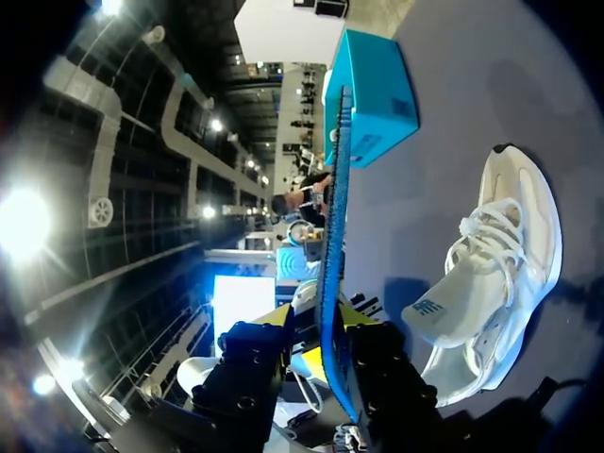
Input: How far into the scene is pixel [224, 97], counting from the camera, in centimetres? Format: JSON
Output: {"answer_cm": 622}
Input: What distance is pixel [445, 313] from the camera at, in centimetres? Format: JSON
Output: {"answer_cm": 10}
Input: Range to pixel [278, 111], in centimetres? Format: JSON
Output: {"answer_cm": 658}
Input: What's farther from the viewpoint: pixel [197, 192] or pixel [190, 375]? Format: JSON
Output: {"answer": "pixel [197, 192]"}
